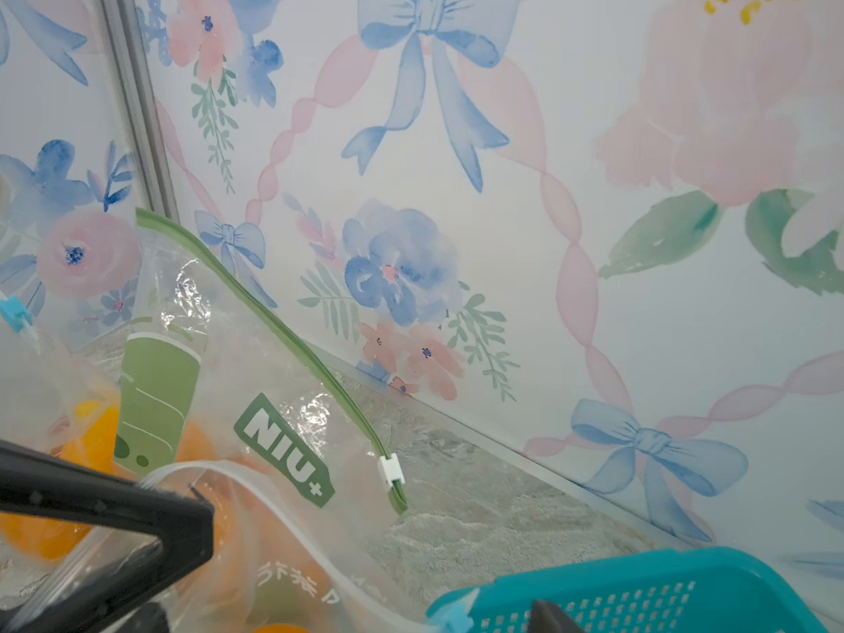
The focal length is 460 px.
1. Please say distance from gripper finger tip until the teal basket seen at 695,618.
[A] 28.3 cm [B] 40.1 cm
[B]
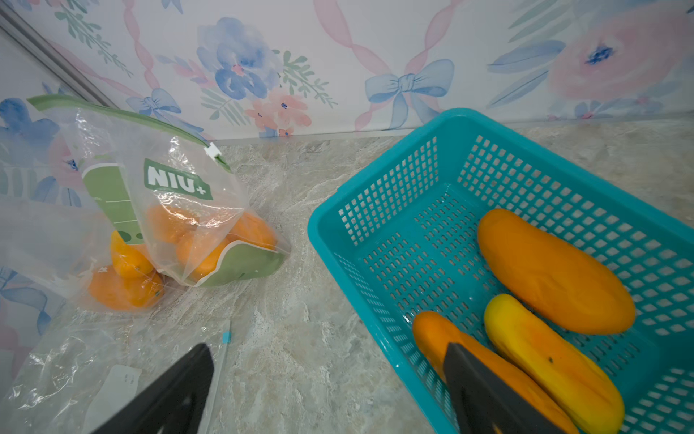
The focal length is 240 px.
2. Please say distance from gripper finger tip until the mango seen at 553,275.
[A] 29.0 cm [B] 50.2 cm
[A]
